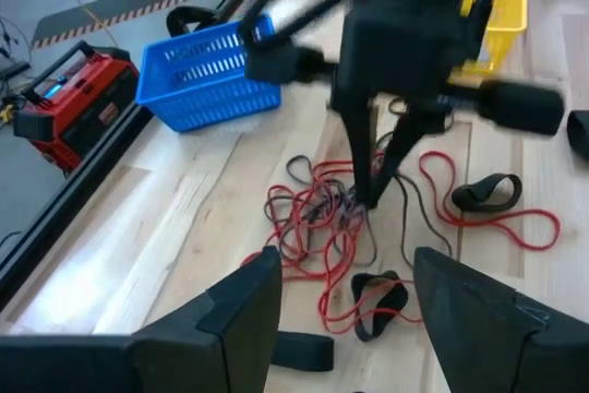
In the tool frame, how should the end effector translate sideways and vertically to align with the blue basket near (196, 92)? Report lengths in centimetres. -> 13.1 cm to the left, 3.6 cm up
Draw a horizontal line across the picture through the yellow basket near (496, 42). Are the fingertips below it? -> Yes
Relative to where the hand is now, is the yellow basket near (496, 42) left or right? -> Right
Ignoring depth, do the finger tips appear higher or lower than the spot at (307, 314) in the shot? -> Higher
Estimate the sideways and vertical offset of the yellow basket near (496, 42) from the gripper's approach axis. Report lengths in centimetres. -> 16.2 cm to the right, 8.3 cm up
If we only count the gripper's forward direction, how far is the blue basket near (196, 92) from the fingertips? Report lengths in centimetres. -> About 26.9 cm
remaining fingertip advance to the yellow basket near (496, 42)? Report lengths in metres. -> About 0.274 m
